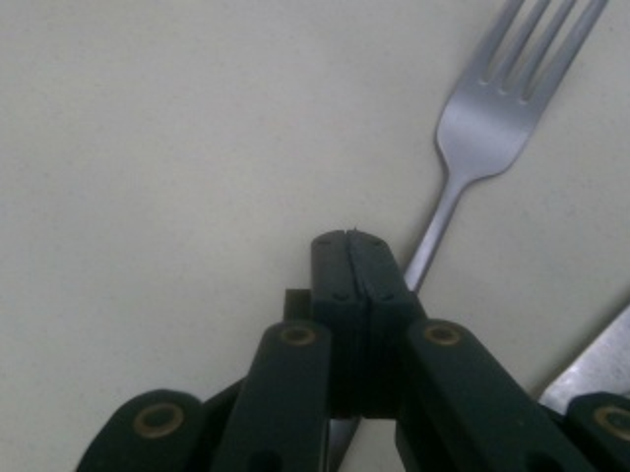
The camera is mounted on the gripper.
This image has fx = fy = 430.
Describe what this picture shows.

A closed dark gripper is held over a pale surface with a metal fork lying on it and part of another metallic object at the right edge.

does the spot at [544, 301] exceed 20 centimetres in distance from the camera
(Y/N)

N.

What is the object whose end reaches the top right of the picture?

A metal fork

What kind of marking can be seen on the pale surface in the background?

It has fine, faint speckles.

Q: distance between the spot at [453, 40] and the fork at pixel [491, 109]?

2.3 centimetres.

